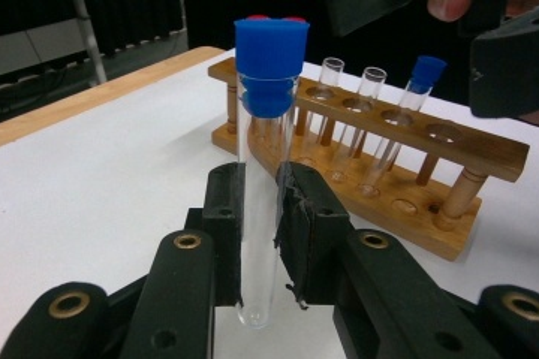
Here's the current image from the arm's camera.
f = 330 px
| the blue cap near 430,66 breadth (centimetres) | 1.5 |
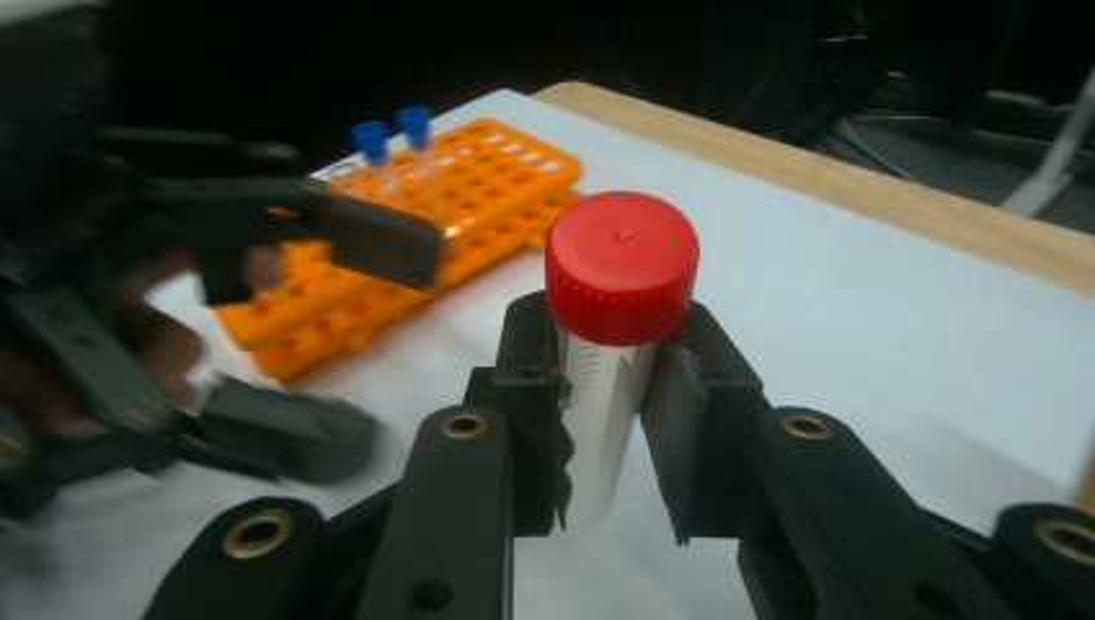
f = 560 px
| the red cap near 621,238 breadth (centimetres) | 2.0 |
